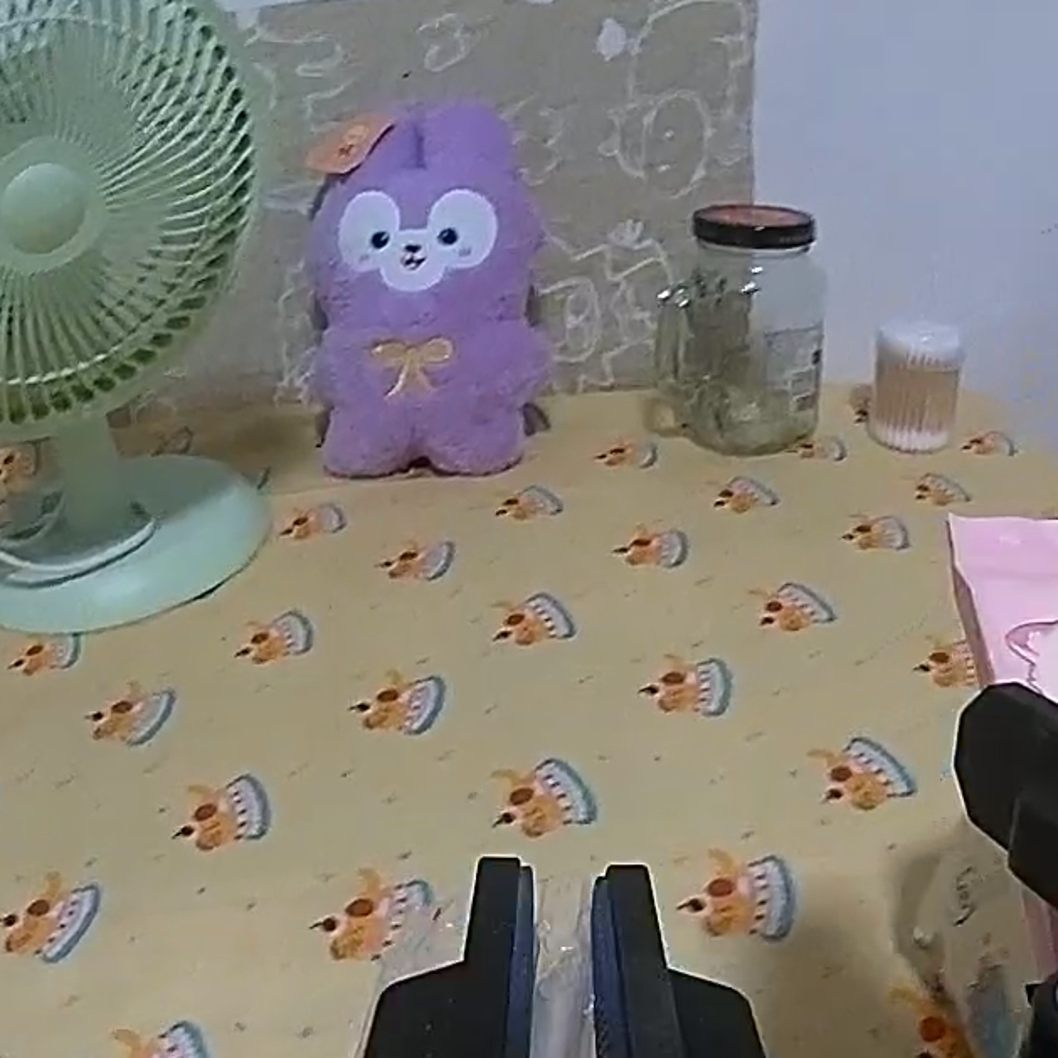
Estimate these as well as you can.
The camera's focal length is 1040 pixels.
### Edge to edge, how wide is the purple plush toy at 429,360 (millimeters)?
122

### What would you say the width of the small container at 747,315 is (millimeters)?
97

### Compare the depth of the purple plush toy at 429,360 and the green desk fan at 17,163. Which is farther?
purple plush toy

